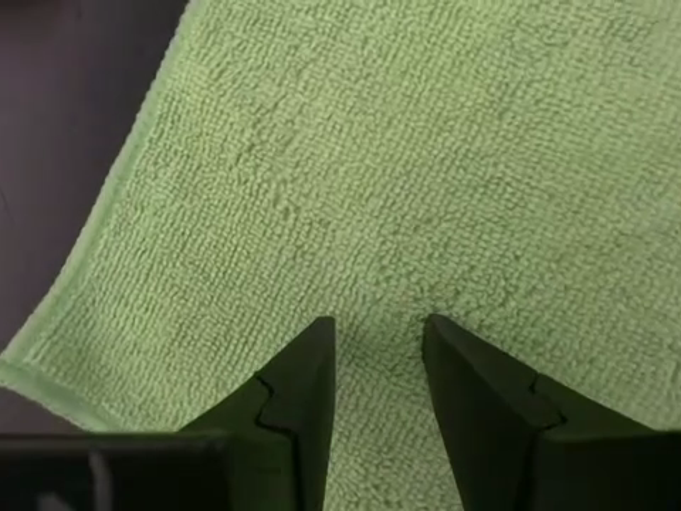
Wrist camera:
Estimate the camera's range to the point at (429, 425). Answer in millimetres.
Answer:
around 108mm
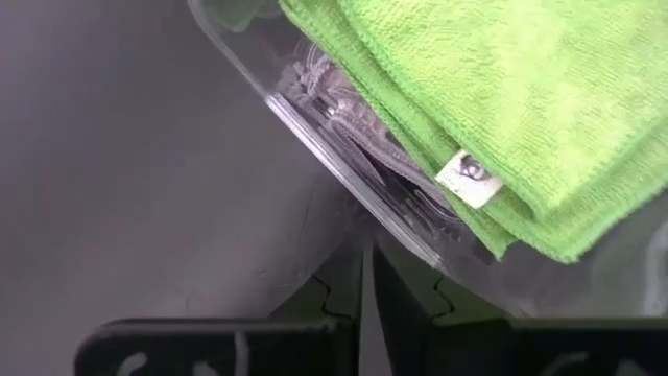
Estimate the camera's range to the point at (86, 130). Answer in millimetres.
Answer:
around 214mm
